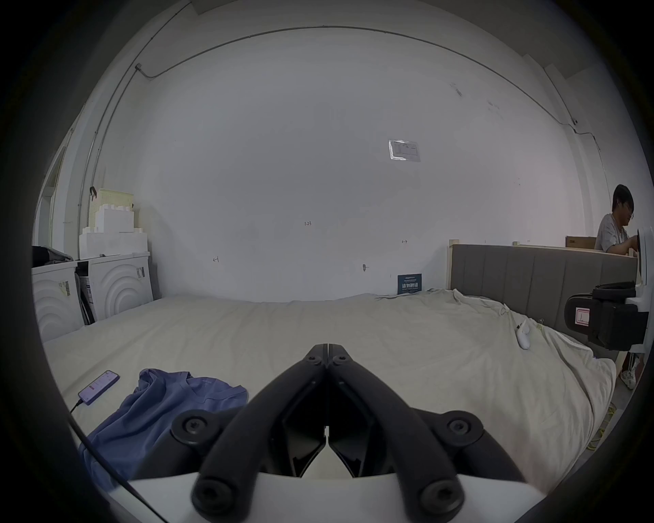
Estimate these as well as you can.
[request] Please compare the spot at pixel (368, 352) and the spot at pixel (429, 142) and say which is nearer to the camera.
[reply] spot at pixel (368, 352)
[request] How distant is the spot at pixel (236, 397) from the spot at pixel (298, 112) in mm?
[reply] 1532
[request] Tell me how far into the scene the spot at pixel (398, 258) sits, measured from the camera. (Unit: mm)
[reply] 1183
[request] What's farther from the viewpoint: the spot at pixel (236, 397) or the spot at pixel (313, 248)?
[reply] spot at pixel (313, 248)
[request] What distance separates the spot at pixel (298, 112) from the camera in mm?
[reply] 1068
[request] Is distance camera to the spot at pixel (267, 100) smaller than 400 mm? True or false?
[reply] false
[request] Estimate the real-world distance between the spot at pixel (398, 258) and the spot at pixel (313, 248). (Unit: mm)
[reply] 539
